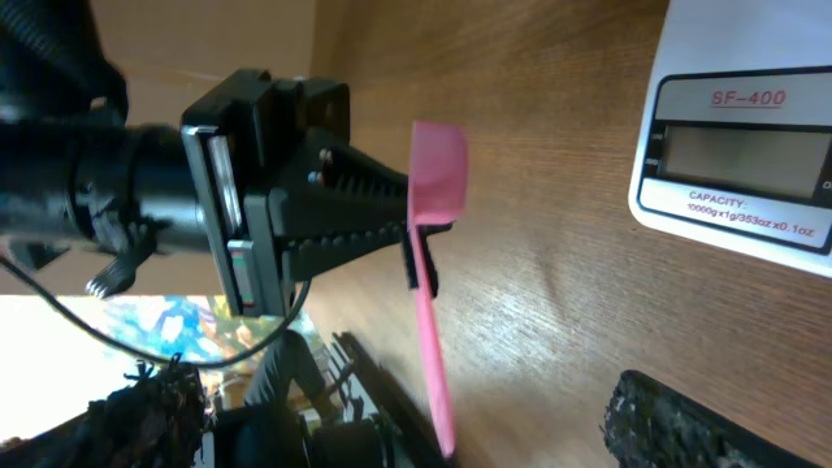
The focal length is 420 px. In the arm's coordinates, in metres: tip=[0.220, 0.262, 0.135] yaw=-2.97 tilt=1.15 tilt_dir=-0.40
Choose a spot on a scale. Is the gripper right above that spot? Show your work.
Scale: at (732, 182)
Spot straight below the gripper: (745, 341)
Gap right in the image ~ 0.007 m (as if seen from straight overhead; perspective puts the point's pixel left of the landing spot)
Gap up in the image ~ 0.059 m
Image right, in the arm's axes = (cos(yaw), sin(yaw)) = (cos(-2.97), sin(-2.97)) = (-0.985, -0.171)
Image up, in the arm's axes = (-sin(yaw), cos(yaw)) = (0.171, -0.985)
Move = gap right * image right + gap up * image up = 0.007 * (-0.985, -0.171) + 0.059 * (0.171, -0.985) = (0.003, -0.059) m
Goal = tip + move = (0.220, 0.262) + (0.003, -0.059) = (0.223, 0.203) m
Length of the move = sqrt(0.003**2 + (-0.059)**2) = 0.059 m
Lined up (within 0.02 m)? 0.059 >= 0.02, so no
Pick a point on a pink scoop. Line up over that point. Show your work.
Pink scoop: at (437, 176)
Spot straight below the gripper: (745, 341)
Gap right in the image ~ -0.056 m
Gap up in the image ~ 0.063 m
Image right, in the arm's axes = (cos(yaw), sin(yaw)) = (cos(-2.97), sin(-2.97)) = (-0.985, -0.171)
Image up, in the arm's axes = (-sin(yaw), cos(yaw)) = (0.171, -0.985)
Move = gap right * image right + gap up * image up = -0.056 * (-0.985, -0.171) + 0.063 * (0.171, -0.985) = (0.066, -0.052) m
Goal = tip + move = (0.220, 0.262) + (0.066, -0.052) = (0.286, 0.210) m
Length of the move = sqrt(0.066**2 + (-0.052)**2) = 0.084 m
Lined up to begin with (within 0.02 m)? 0.084 >= 0.02, so no
